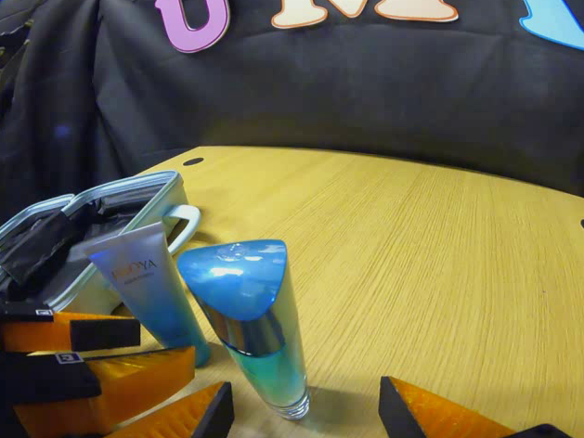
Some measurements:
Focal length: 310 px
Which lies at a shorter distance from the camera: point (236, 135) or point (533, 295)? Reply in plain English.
Weighing point (236, 135) against point (533, 295) for camera distance, the nearer is point (533, 295).
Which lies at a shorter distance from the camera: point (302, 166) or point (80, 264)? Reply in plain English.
Weighing point (302, 166) against point (80, 264) for camera distance, the nearer is point (80, 264).
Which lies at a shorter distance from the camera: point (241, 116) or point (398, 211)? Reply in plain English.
Weighing point (241, 116) against point (398, 211) for camera distance, the nearer is point (398, 211).
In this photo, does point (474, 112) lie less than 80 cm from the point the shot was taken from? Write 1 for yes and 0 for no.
1
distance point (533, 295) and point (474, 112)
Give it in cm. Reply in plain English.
From point (533, 295) to point (474, 112) it is 40.2 cm.
